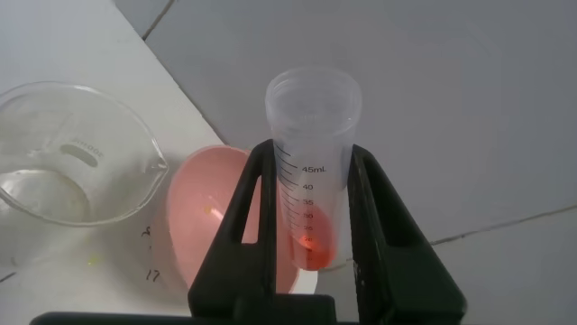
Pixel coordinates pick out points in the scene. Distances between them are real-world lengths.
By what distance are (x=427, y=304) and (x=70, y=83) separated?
0.317 m

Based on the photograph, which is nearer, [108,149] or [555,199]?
[108,149]

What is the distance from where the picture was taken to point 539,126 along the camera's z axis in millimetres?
258

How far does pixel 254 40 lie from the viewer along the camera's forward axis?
0.995 ft

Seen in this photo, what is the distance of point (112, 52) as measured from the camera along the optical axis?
307mm

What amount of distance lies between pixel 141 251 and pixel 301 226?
181mm

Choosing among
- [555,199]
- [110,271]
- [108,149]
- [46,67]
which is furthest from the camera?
[555,199]

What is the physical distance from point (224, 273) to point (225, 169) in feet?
0.741

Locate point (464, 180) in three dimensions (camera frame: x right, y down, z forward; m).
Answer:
(0.187, 0.015, 0.305)

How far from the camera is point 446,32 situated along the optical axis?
24.8 centimetres

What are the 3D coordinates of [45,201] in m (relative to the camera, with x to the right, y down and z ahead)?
(-0.174, 0.026, 0.209)

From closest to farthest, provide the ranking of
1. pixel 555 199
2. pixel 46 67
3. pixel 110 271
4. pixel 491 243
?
pixel 110 271 → pixel 46 67 → pixel 555 199 → pixel 491 243

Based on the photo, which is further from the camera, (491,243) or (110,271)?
(491,243)

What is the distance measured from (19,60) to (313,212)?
276 mm

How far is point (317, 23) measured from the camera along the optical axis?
0.908 ft

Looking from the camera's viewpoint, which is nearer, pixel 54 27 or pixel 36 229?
pixel 36 229

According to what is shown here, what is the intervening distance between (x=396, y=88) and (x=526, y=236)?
0.709ft

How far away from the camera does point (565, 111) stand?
0.247 metres

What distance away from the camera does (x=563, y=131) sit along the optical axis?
254mm

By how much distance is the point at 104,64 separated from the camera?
0.294 m

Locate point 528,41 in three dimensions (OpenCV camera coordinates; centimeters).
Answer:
(19.4, -10.0, 23.2)

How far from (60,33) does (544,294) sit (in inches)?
23.07

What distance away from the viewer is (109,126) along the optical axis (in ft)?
0.588
